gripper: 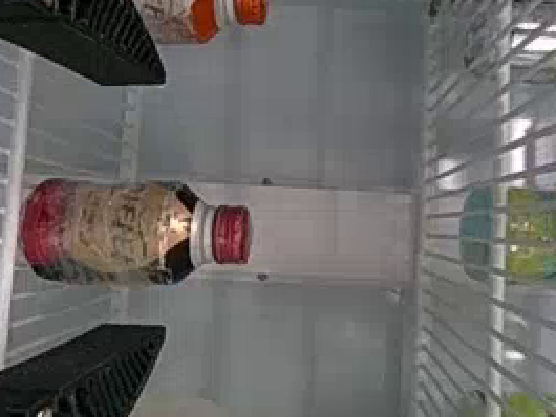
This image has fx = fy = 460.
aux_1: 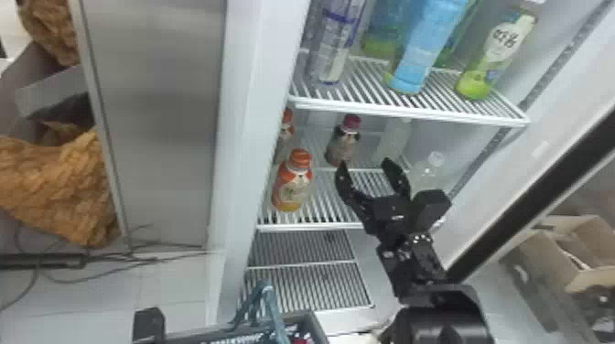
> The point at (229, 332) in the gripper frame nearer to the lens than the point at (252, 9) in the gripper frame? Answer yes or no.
No
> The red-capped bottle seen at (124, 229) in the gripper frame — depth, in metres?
It's 0.270m away.
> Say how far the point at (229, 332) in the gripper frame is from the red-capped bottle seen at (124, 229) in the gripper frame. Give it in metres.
0.216m
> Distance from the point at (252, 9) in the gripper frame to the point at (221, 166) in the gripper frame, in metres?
0.185m
